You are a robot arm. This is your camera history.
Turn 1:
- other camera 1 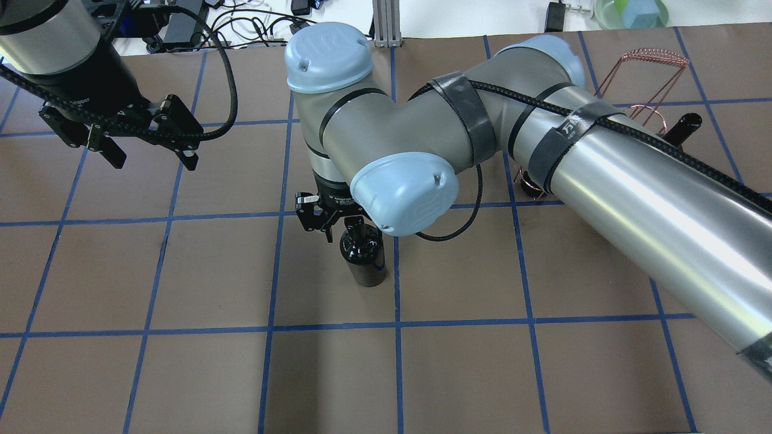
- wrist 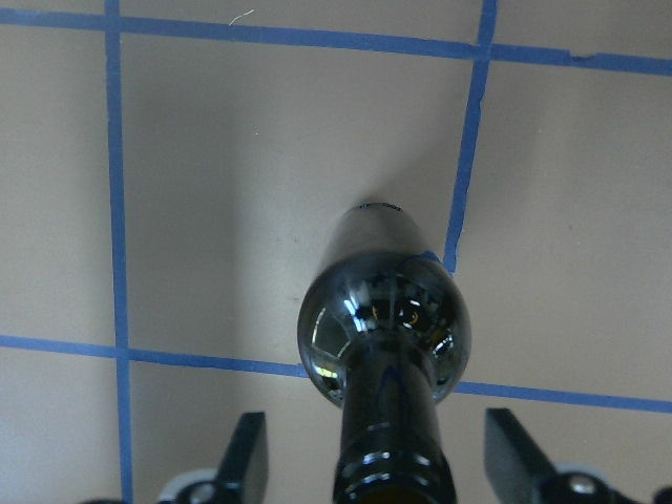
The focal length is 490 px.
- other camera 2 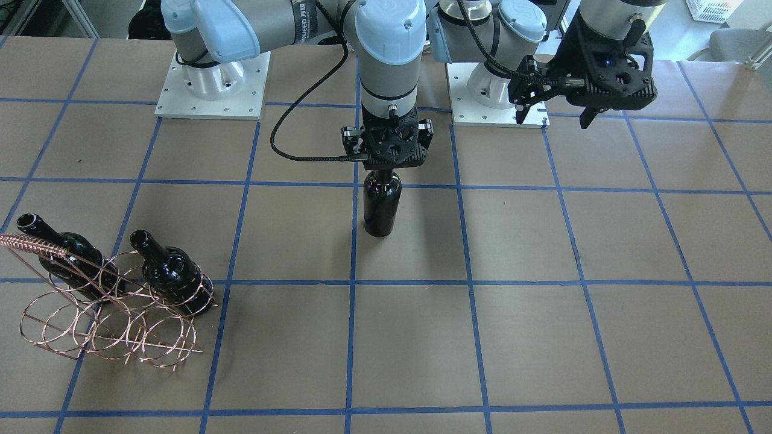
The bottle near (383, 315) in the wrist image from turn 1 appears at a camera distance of 7.2 inches.
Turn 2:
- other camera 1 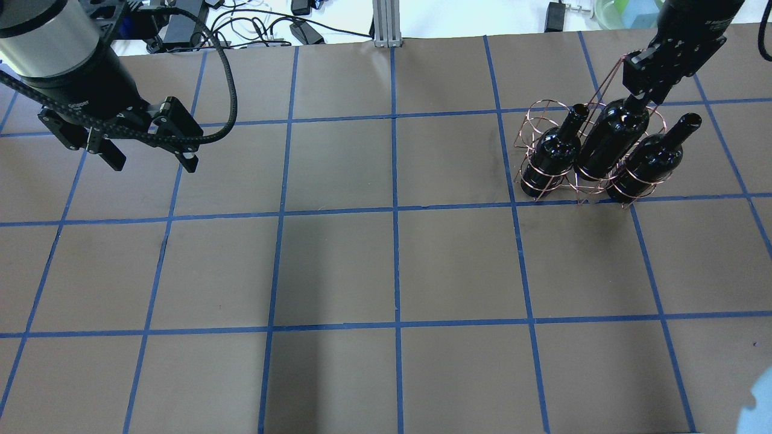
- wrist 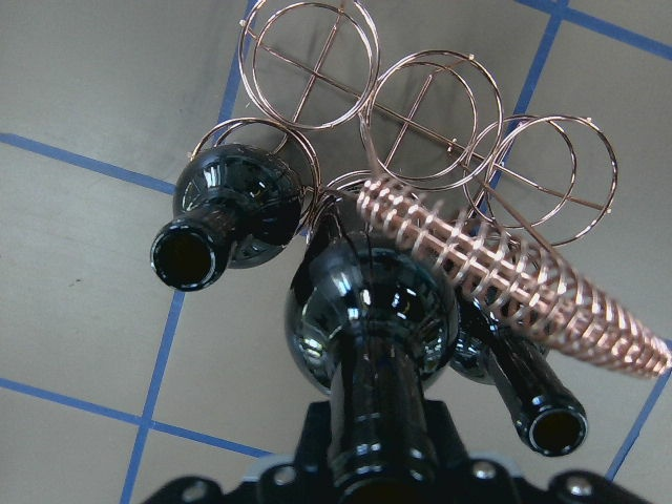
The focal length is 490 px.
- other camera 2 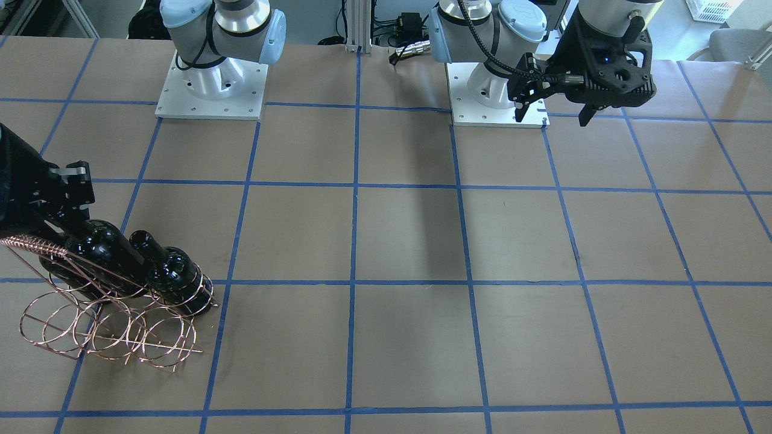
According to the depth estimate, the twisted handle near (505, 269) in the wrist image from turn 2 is 5.1 inches from the camera.
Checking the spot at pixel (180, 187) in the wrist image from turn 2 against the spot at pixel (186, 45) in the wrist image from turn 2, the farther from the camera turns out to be the spot at pixel (186, 45) in the wrist image from turn 2.
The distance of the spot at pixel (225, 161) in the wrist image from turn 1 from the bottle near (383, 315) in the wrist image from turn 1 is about 8.0 inches.
